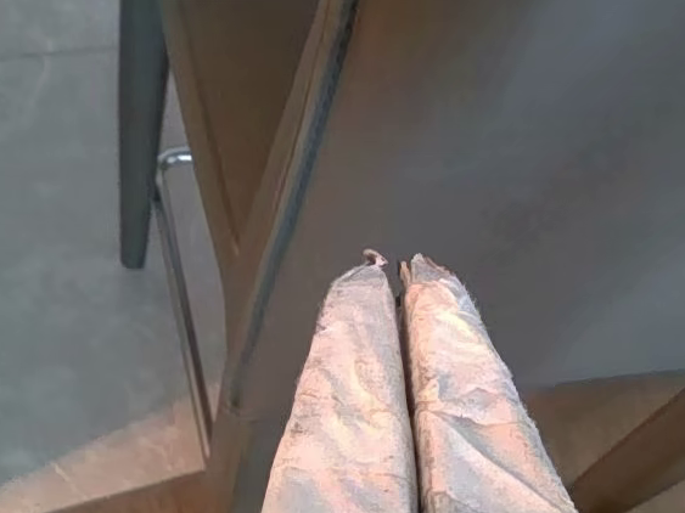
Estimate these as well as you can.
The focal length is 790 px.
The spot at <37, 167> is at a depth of 99.1cm.
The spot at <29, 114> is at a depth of 103.2cm.
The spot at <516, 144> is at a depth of 18.3cm.
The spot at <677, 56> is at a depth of 16.7cm.
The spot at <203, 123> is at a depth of 36.7cm.
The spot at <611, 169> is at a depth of 20.1cm.
